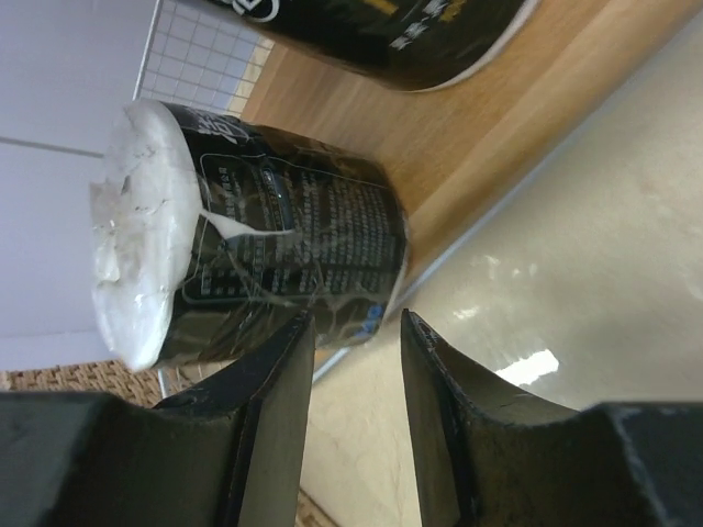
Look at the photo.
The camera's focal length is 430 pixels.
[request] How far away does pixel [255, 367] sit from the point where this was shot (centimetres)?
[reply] 9.5 cm
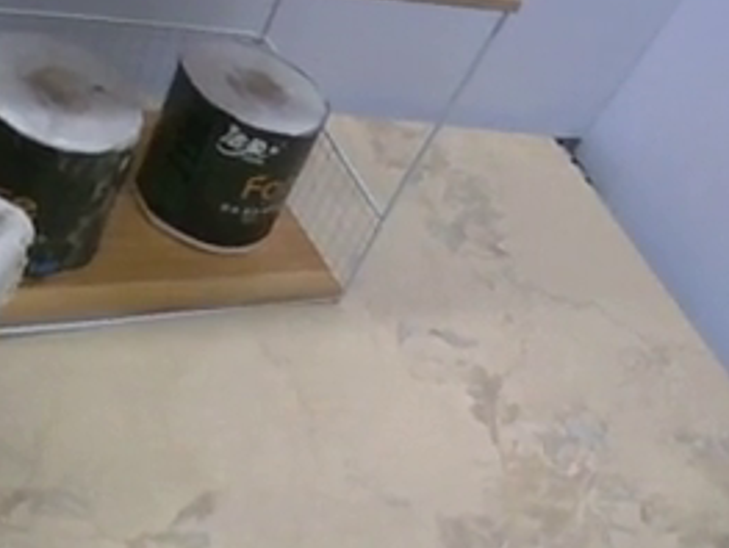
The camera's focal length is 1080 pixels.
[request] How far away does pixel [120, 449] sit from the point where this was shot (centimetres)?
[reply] 60.0 cm
